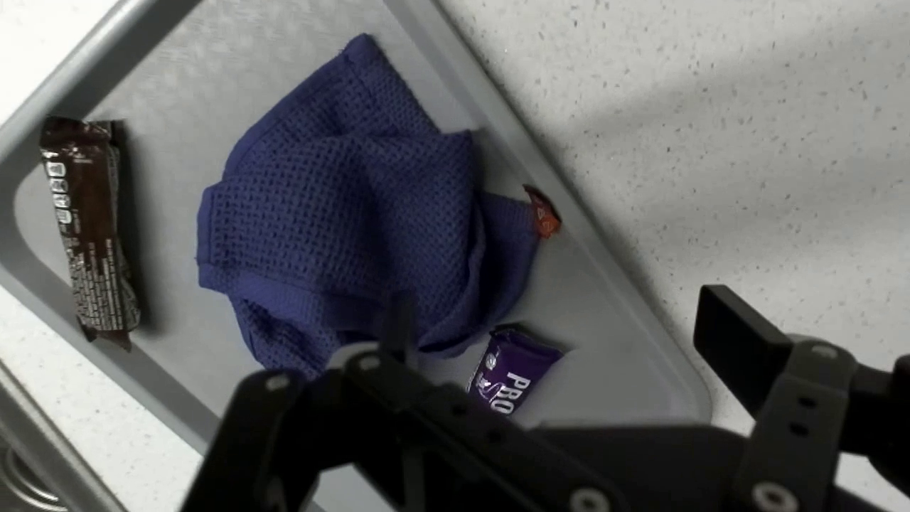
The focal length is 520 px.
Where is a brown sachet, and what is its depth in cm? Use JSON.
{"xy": [86, 227], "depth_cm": 28.3}
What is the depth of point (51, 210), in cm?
31.1
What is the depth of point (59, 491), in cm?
40.2
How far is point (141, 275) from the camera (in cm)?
32.4
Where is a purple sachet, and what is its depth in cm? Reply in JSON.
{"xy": [514, 366], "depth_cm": 31.7}
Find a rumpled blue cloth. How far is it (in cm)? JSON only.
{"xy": [341, 214], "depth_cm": 25.5}
